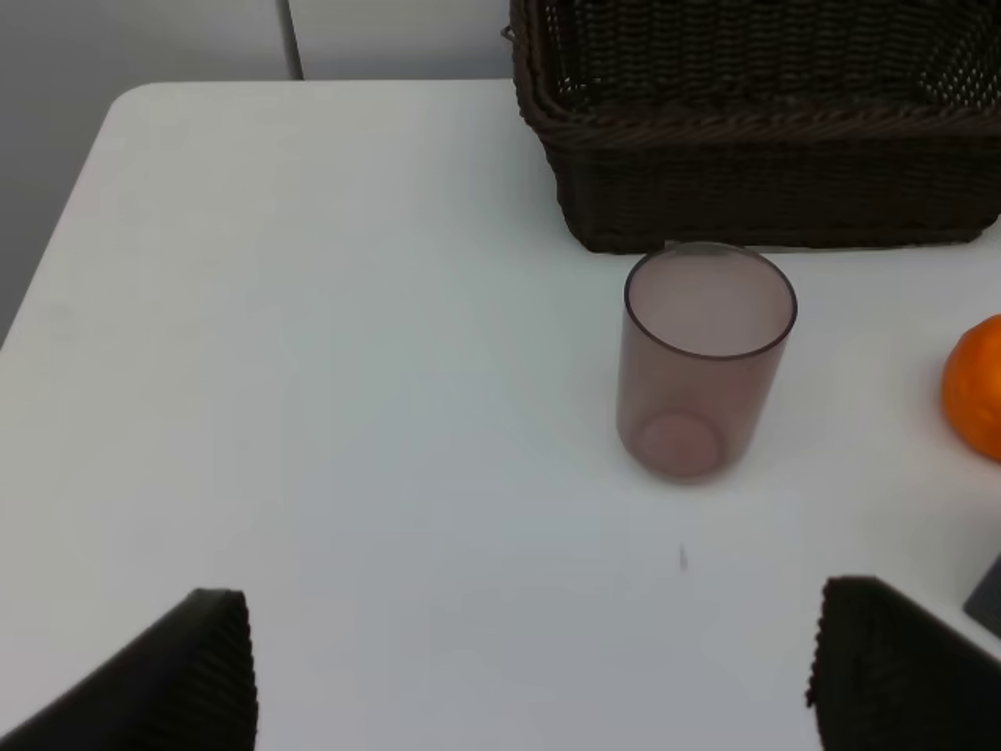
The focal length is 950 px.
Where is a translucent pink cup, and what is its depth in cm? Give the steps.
Pixel: (710, 309)
Opposite edges: (697, 479), (715, 244)
Apparent size = √((715 - 697)² + (479 - 244)²) = 236 px
Real size ≈ 10.6 cm
Distance = focal length × real size / apparent size = 950 × 10.6 / 236 = 42.7 cm
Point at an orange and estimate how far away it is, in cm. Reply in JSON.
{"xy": [972, 379], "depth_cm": 43.4}
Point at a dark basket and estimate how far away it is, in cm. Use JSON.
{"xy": [815, 124], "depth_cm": 45.2}
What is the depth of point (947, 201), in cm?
50.1
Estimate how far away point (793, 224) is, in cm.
51.8
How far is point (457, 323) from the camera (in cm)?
50.4
